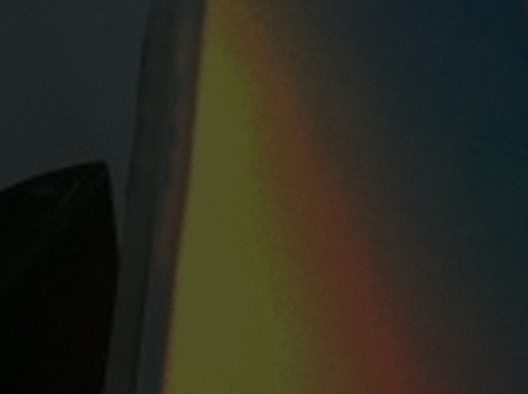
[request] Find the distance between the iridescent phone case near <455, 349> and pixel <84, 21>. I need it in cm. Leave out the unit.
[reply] 20.1
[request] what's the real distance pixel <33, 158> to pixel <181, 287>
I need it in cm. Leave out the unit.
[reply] 16.2
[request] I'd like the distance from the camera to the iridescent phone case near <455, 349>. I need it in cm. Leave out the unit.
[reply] 8.1
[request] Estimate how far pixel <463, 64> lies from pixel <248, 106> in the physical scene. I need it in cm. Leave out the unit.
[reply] 2.5
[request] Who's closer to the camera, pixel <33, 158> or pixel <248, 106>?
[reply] pixel <248, 106>
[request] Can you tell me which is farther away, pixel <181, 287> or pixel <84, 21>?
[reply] pixel <84, 21>
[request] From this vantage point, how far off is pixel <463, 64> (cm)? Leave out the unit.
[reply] 9.5
